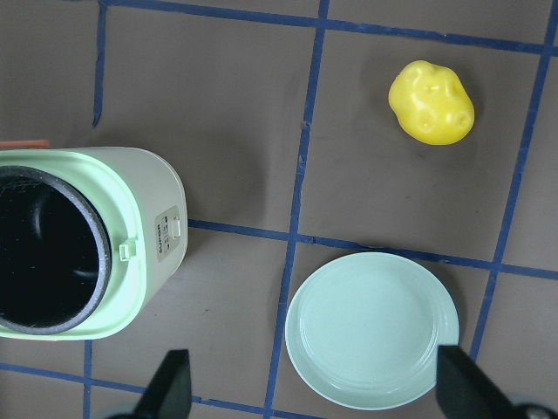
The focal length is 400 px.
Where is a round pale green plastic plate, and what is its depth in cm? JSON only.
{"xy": [370, 318], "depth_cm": 48.5}
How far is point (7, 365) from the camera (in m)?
0.546
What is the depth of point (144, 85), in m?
0.461
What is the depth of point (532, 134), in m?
0.436
